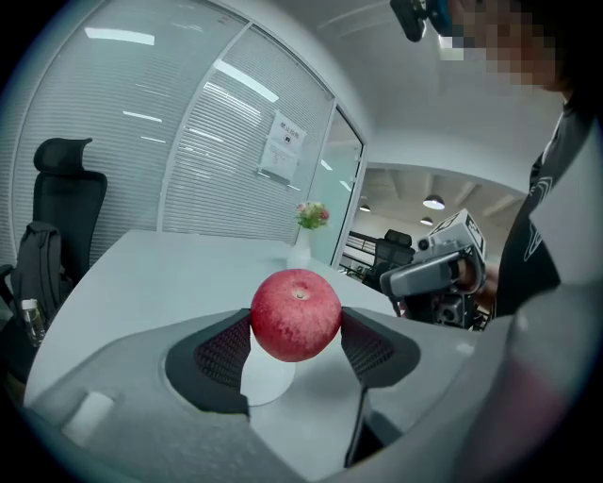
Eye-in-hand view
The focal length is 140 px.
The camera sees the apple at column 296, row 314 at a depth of 8 centimeters.
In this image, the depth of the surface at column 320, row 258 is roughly 198 centimeters.
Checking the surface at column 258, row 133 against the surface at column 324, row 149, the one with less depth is the surface at column 258, row 133.
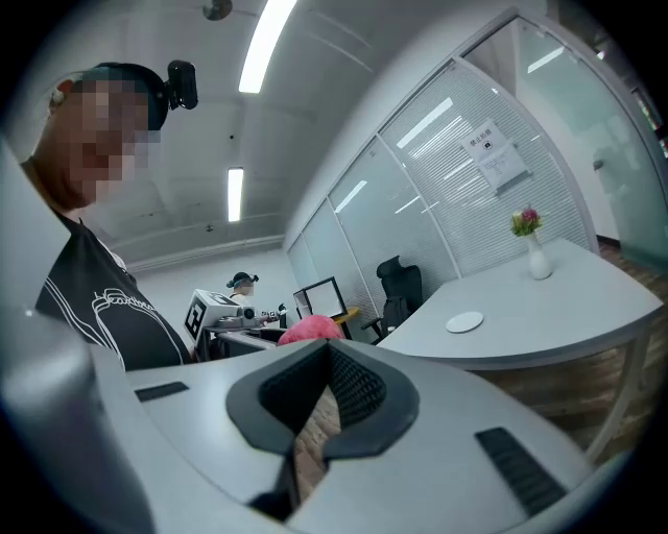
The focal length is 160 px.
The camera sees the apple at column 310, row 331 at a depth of 15 centimeters.
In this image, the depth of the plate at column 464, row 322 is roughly 50 centimeters.
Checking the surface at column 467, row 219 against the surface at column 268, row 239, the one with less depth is the surface at column 467, row 219.
